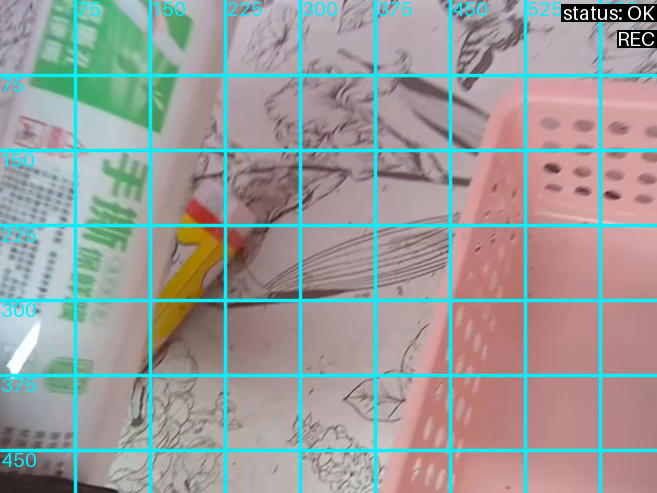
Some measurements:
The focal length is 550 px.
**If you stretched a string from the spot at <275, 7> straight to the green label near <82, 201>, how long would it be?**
364 millimetres

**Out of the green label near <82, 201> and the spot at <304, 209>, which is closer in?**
The green label near <82, 201>

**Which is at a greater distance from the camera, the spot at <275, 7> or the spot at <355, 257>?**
The spot at <275, 7>

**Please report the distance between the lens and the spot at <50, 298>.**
150 millimetres

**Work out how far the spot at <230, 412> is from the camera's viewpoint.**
324 millimetres

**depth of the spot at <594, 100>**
217 millimetres

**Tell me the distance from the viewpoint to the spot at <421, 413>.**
193 millimetres

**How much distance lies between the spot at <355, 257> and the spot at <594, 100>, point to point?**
162 millimetres

